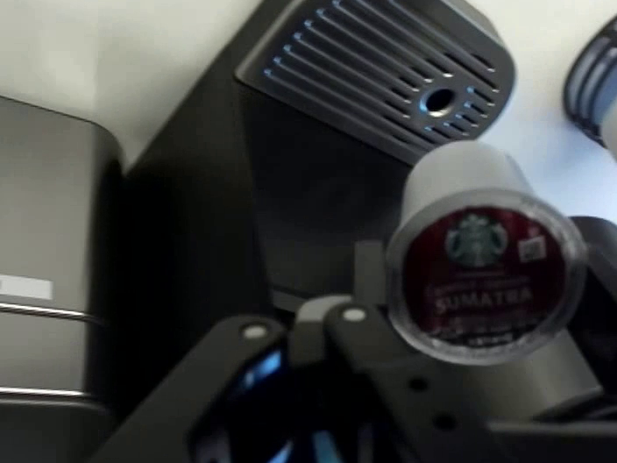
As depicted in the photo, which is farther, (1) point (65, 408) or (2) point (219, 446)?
(1) point (65, 408)

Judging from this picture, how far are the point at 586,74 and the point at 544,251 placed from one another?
0.414 meters

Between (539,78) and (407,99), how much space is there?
13.6 cm

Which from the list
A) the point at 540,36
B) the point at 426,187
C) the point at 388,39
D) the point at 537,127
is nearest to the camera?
the point at 426,187

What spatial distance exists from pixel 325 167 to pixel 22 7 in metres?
0.210

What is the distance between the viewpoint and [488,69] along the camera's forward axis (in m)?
0.453

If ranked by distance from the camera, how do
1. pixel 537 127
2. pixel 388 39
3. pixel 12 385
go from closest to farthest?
pixel 12 385
pixel 388 39
pixel 537 127

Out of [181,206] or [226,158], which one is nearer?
[226,158]

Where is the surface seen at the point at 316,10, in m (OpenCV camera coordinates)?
(0.005, -0.135, 0.388)

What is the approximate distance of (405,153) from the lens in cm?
50.0

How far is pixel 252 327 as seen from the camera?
11.9 centimetres

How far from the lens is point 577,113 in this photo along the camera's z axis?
53.3 cm

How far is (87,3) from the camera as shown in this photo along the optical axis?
0.400 metres

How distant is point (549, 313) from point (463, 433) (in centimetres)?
8.4

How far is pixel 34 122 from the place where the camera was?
452 millimetres

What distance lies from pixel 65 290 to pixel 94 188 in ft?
0.290

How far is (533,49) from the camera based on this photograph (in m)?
0.488

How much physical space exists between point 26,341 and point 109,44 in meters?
0.195

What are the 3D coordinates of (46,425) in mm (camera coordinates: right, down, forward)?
(-137, 102, 353)

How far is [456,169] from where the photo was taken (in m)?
0.162

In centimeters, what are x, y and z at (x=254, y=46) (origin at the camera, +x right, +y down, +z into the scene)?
(-3.4, -11.8, 40.8)

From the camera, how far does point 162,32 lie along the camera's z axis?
0.424m

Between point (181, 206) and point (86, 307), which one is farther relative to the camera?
point (181, 206)
